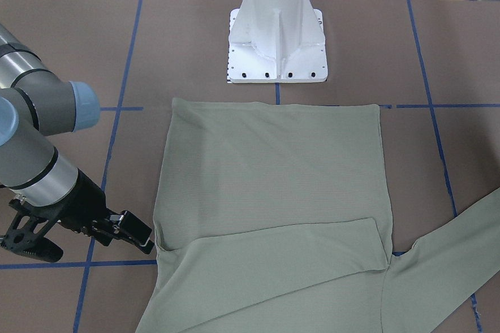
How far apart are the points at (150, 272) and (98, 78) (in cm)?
55.4
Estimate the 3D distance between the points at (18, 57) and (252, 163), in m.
0.468
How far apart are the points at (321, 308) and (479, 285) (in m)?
0.339
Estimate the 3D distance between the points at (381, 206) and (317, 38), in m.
0.510
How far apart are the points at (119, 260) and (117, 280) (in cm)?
4.1
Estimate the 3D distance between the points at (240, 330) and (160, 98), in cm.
61.5
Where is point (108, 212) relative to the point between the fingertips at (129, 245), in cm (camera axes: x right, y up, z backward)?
1.2, 5.7, 9.3
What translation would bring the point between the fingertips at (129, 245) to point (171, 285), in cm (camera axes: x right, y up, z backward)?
3.6, -9.2, -10.7
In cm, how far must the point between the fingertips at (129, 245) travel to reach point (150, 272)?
15.6
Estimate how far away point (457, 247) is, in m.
0.847
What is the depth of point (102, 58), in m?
1.045
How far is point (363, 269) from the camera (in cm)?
82.3
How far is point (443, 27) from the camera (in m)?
1.144
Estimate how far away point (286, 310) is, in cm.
78.6
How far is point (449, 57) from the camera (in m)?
1.102
